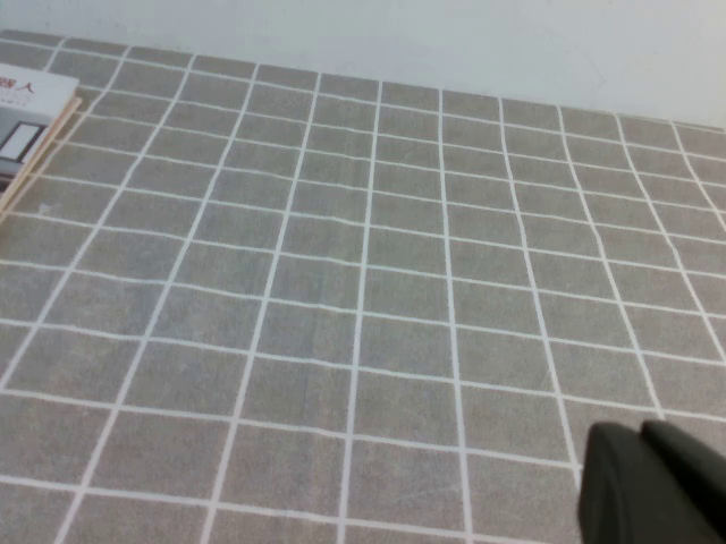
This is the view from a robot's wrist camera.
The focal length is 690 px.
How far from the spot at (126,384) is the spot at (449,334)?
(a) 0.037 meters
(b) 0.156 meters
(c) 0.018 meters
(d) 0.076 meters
b
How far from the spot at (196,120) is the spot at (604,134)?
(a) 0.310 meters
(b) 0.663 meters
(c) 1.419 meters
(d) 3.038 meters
a
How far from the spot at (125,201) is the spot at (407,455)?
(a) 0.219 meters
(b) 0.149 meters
a
